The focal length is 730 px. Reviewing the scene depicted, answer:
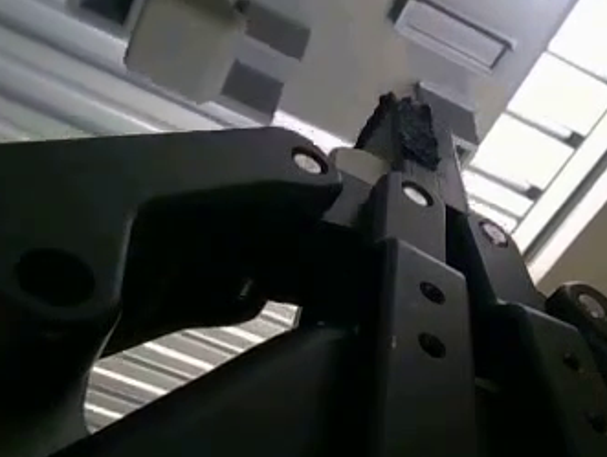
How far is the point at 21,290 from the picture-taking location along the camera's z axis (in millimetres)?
68

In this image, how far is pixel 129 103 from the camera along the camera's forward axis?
39.3 cm

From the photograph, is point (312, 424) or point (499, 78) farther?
point (499, 78)

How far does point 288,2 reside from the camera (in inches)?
13.49

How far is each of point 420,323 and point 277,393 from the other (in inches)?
0.75

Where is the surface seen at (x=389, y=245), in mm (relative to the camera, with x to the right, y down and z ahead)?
(12, 2, 99)

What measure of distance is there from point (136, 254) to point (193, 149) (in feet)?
0.06

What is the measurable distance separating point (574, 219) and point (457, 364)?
0.35m

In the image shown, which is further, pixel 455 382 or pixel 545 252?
pixel 545 252

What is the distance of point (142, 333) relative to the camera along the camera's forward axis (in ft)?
0.32

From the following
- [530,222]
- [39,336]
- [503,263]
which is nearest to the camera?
[39,336]

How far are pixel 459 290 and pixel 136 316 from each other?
42 millimetres

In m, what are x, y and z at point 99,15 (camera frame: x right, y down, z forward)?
(-0.088, -0.093, 0.320)

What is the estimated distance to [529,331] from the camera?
0.09 m

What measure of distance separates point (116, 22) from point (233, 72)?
6.0 centimetres

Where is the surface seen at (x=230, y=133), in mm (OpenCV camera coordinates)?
(-11, -14, 107)

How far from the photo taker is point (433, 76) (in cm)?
35.6

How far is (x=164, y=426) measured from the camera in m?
0.07

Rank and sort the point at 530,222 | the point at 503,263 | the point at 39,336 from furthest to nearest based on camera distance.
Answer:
the point at 530,222
the point at 503,263
the point at 39,336

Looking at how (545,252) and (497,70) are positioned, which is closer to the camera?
(497,70)

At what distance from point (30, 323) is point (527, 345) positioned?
0.189 feet

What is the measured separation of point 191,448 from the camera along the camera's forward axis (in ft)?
0.22

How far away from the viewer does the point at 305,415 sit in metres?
0.08
